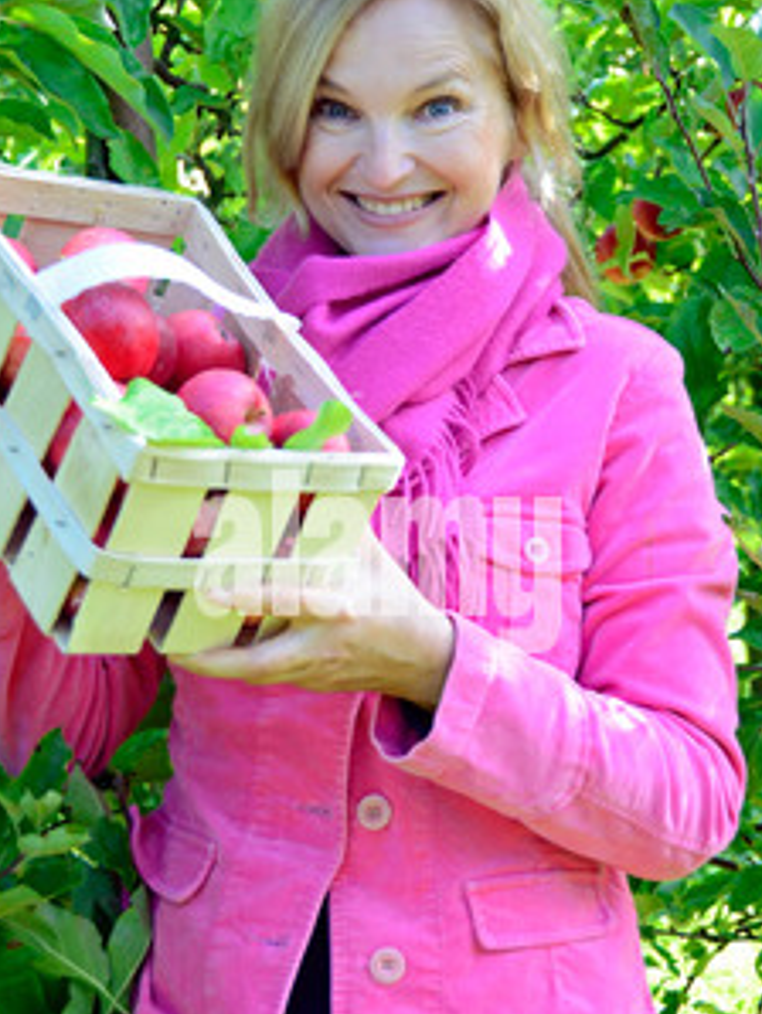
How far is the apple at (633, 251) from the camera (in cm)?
258.8
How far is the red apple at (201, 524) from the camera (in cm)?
118.0
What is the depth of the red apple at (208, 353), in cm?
137.8
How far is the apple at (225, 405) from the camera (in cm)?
124.4
